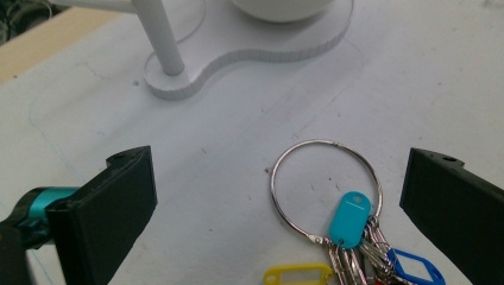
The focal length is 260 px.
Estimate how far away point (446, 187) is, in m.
0.068
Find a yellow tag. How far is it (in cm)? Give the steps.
Pixel: (312, 273)
Edge pixels: (265, 274), (332, 274)
Size in the image = 332 - 265 = 67 px
True size ≈ 4.6 cm
Distance = focal length * true size / size in the image = 260 * 4.6 / 67 = 17.9 cm
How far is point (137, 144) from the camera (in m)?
0.227
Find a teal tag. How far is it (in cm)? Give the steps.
Pixel: (354, 208)
Edge pixels: (336, 215), (364, 224)
Size in the image = sqrt((364 - 336)^2 + (224 - 215)^2) = 29 px
True size ≈ 2.1 cm
Distance = focal length * true size / size in the image = 260 * 2.1 / 29 = 18.8 cm
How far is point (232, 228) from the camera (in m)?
0.199
